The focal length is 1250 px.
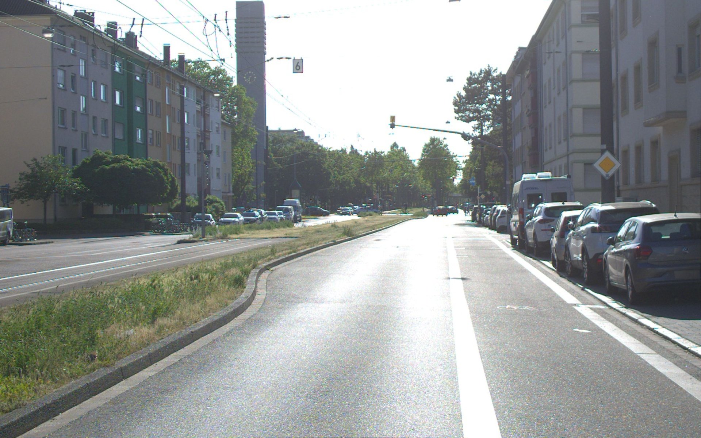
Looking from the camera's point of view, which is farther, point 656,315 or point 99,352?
point 656,315

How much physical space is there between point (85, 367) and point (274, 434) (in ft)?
9.19

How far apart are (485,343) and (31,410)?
706 cm

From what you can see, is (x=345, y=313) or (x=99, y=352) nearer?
(x=99, y=352)

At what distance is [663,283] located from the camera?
19.9 meters

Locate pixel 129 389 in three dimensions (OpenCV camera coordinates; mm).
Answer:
(-1822, 1444, 10400)

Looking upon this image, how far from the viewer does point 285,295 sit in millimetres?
20773

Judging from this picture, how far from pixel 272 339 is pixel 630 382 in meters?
4.45

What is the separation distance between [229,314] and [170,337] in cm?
281

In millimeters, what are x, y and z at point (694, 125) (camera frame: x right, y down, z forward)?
(10692, -2750, 38640)

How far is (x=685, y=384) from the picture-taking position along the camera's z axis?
1144cm

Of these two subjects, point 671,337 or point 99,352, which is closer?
point 99,352

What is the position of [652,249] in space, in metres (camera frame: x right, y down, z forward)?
(4.87, 0.55, 20.02)

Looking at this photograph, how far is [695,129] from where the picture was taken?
38.4 m

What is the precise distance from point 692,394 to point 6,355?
5.78 metres

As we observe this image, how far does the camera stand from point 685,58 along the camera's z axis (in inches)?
1490

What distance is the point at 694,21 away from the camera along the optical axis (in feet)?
124

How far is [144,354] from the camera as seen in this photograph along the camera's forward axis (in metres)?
11.7

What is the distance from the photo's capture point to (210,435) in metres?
8.30

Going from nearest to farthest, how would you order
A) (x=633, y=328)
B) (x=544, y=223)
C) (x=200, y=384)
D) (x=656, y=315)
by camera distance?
(x=200, y=384), (x=633, y=328), (x=656, y=315), (x=544, y=223)

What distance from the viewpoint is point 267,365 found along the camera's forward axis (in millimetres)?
11987

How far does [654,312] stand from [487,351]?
6362mm

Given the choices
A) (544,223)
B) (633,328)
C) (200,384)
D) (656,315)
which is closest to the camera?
(200,384)
